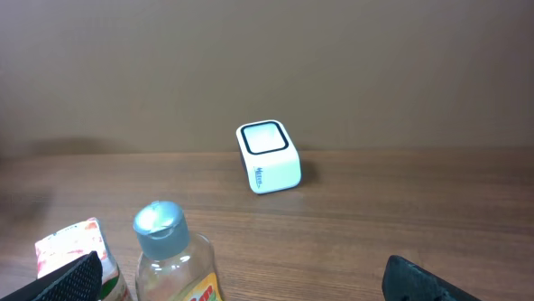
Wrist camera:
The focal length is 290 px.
How far should the hand move laterally to line up with the bottle at pixel x=179, y=294? -> Left by 4.0 centimetres.
what is distance of the bottle at pixel x=179, y=294 to the camera -> Approx. 18.6 centimetres.
